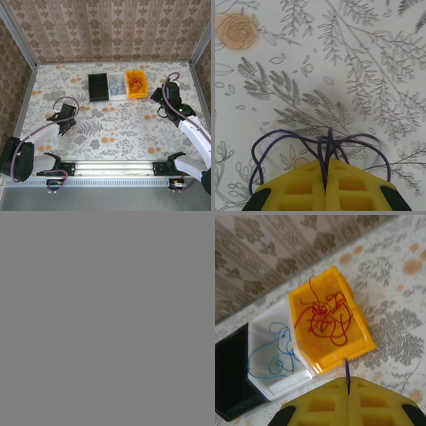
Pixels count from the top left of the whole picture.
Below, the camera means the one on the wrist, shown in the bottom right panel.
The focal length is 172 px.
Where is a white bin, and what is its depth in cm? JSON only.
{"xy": [285, 384], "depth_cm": 32.8}
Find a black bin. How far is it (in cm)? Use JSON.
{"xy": [226, 375], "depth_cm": 40.3}
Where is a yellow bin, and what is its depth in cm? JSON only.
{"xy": [364, 345], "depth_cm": 29.5}
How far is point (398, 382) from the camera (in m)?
0.281
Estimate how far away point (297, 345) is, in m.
0.300
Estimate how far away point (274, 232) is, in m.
0.443
